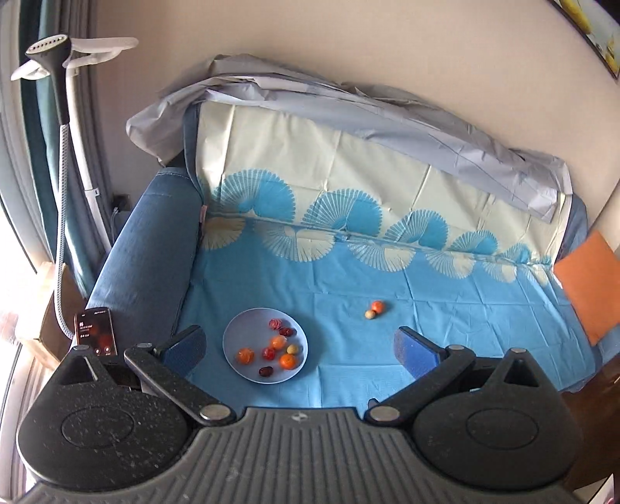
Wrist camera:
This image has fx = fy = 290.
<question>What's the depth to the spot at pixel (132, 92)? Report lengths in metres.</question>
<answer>roughly 0.76 metres</answer>
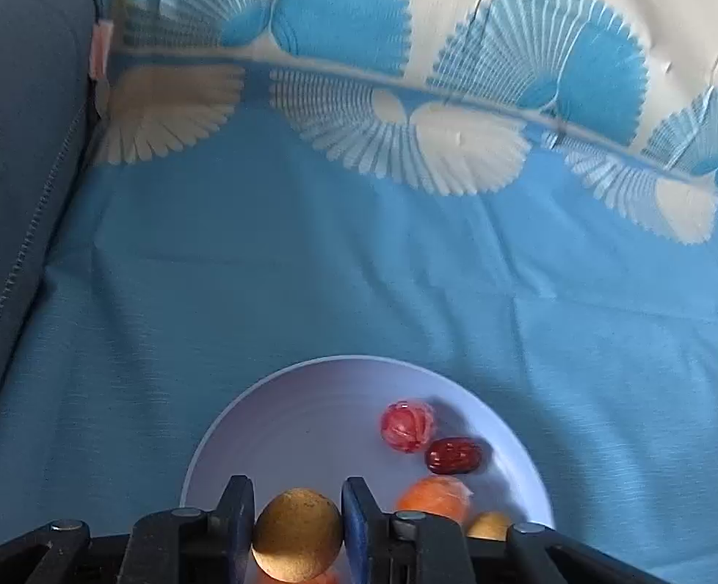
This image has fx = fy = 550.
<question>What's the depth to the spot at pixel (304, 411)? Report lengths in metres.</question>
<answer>roughly 0.29 metres</answer>
